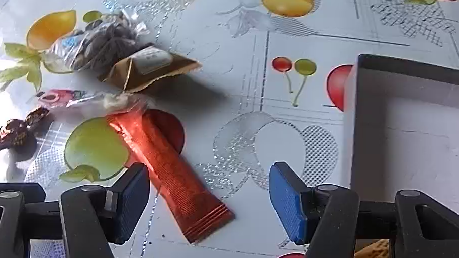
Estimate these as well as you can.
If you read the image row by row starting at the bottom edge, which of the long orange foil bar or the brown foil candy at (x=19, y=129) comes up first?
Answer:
The long orange foil bar
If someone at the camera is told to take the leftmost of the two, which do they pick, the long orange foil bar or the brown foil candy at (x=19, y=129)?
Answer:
The brown foil candy
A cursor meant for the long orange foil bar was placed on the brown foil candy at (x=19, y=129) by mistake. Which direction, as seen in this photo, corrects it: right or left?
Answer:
Right
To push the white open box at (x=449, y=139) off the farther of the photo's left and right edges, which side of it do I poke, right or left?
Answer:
Right
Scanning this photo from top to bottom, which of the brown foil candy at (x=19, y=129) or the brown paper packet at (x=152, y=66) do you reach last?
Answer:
The brown foil candy
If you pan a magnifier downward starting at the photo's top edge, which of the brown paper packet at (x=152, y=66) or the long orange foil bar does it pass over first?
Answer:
The brown paper packet
